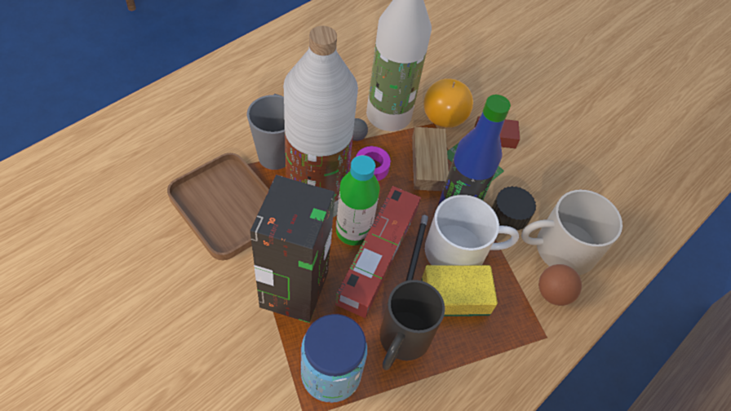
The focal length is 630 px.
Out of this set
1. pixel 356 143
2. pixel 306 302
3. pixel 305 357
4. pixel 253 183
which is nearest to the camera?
pixel 305 357

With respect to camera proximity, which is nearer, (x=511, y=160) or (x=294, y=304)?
(x=294, y=304)

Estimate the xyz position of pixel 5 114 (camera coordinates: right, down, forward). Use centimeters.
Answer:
(-112.9, -28.5, 196.7)

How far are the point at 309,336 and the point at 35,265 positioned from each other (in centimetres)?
40.5

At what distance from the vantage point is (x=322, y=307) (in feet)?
2.754

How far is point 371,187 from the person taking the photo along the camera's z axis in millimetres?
799

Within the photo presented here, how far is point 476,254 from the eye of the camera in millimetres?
831

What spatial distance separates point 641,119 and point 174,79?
0.798 meters

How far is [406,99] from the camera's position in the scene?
0.966m

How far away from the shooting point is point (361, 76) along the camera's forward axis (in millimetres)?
1084

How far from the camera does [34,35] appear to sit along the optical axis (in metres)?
2.165

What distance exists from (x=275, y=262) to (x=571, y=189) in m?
0.517

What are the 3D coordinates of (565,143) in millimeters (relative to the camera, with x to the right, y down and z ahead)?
(332, -102, 1040)

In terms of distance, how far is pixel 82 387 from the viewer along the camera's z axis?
75.5cm

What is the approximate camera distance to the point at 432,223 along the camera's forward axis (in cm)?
85.2

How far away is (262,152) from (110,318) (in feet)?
1.005

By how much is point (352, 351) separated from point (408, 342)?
9.0cm

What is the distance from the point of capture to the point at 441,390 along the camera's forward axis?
793 millimetres

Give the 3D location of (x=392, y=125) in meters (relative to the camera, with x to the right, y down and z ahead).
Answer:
(0.044, -0.129, 1.009)

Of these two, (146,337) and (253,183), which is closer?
(146,337)

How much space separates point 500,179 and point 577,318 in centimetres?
24.4

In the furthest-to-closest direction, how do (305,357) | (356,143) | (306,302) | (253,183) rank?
(356,143) → (253,183) → (306,302) → (305,357)

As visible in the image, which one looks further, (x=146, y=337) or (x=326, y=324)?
(x=146, y=337)
